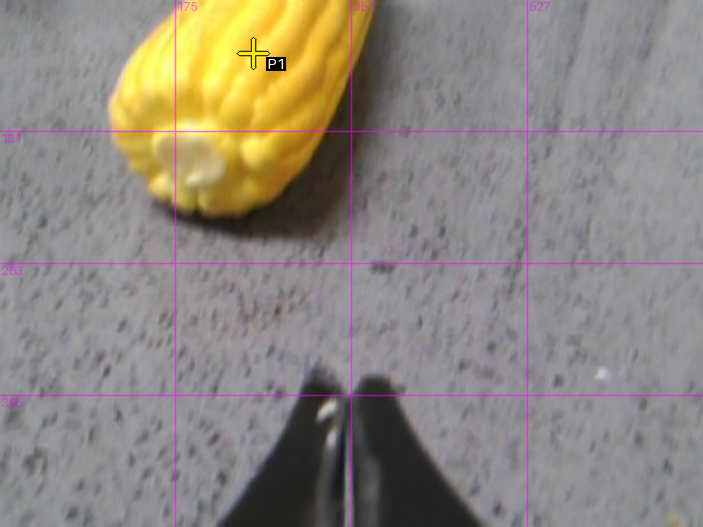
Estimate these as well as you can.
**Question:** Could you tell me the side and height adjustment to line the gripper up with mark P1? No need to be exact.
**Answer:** Pointing the fingers straight at mark P1 calls for a shift of 2 cm to the left and 4 cm up.

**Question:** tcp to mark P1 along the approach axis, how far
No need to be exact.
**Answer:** Depth-wise, along the approach, mark P1 lies in front of the fingers by 10 cm.

